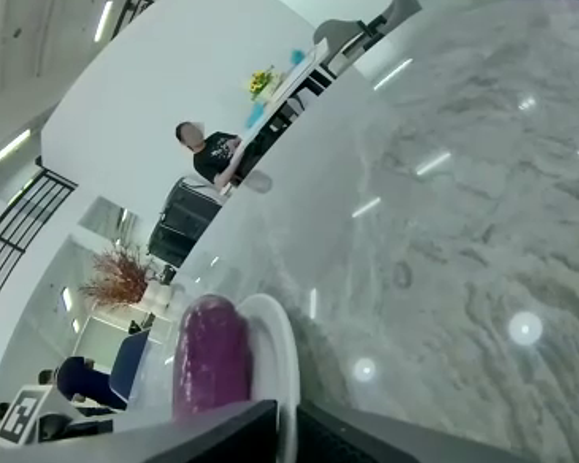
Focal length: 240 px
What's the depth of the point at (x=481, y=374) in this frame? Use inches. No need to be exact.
Around 2 in.

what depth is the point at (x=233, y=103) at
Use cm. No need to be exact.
Around 289 cm.

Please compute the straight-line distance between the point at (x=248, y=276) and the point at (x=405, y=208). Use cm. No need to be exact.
Around 18 cm.

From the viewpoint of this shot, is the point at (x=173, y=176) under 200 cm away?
No.

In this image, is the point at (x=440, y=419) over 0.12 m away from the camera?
No.

